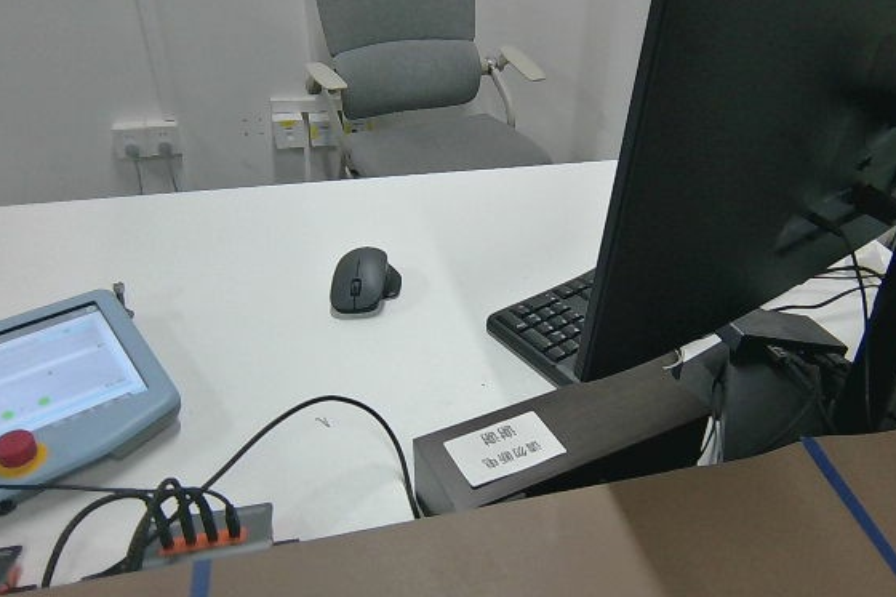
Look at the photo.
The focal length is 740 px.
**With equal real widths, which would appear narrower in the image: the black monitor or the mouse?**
the mouse

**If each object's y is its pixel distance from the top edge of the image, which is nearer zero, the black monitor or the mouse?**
the black monitor

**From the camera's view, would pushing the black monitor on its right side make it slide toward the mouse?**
yes

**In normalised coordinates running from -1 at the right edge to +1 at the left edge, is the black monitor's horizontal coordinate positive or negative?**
negative

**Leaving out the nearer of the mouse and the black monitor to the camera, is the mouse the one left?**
yes

